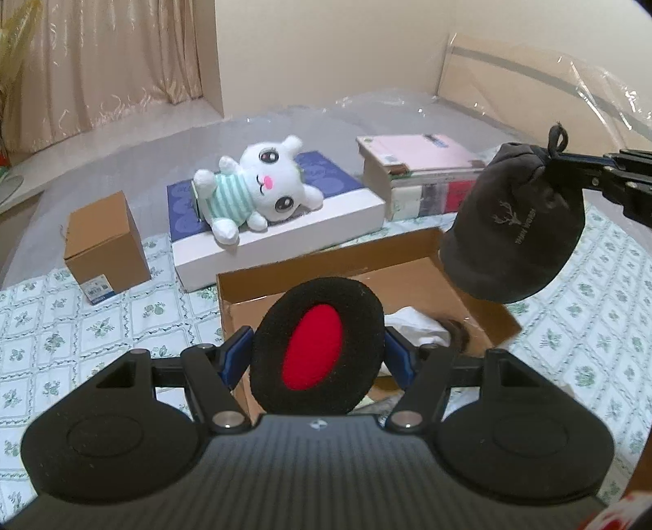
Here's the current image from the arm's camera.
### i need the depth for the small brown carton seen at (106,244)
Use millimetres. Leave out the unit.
371

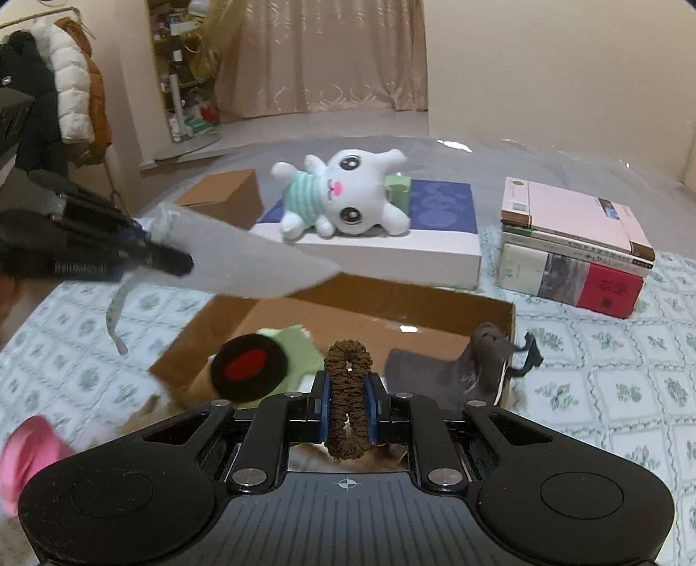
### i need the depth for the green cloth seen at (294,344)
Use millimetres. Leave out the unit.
342

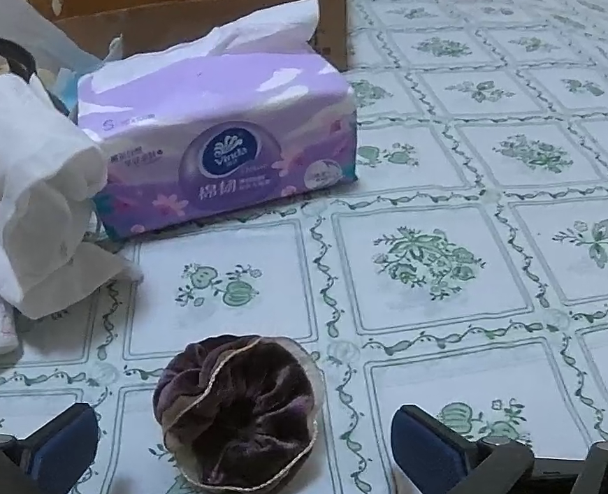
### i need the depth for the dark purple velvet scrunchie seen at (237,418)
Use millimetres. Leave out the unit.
164

